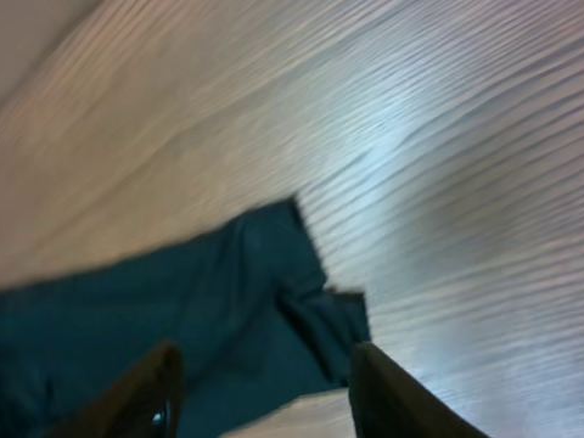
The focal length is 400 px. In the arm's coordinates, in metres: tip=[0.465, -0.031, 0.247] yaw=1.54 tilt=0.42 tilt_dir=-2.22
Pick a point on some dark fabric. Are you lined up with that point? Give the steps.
Dark fabric: pixel (223, 293)
Spot straight below the gripper: (369, 205)
Error right in the image ≈ -0.137 m
Error up in the image ≈ -0.097 m
Image right, in the arm's axes = (cos(yaw), sin(yaw)) = (cos(1.54), sin(1.54)) = (0.031, 1.000)
Image up, in the arm's axes = (-sin(yaw), cos(yaw)) = (-1.000, 0.031)
Move = error right × image right + error up × image up = -0.137 × (0.031, 1.000) + (-0.097) × (-1.000, 0.031) = (0.093, -0.140) m
New position = tip + move = (0.465, -0.031) + (0.093, -0.140) = (0.558, -0.171) m
Distance to move = √(0.093² + (-0.140)²) = 0.168 m
Lined up (within 0.02 m)? 0.168 ≥ 0.02, so no
